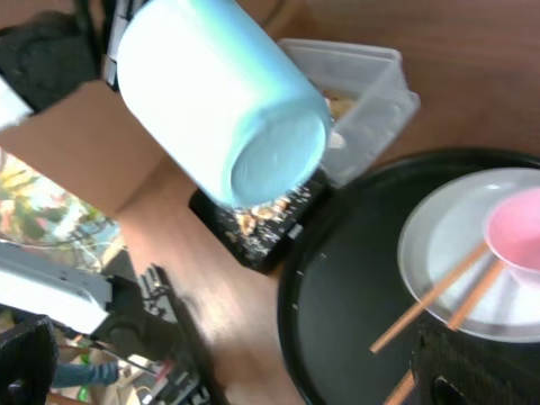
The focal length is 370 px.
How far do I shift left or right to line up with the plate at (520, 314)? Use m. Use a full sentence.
To line the gripper up with the plate at (520, 314), it needs to move 0.268 m to the right.
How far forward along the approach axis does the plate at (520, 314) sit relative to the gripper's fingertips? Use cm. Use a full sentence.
The along-axis distance from the fingertips to the plate at (520, 314) works out to 19.1 cm.
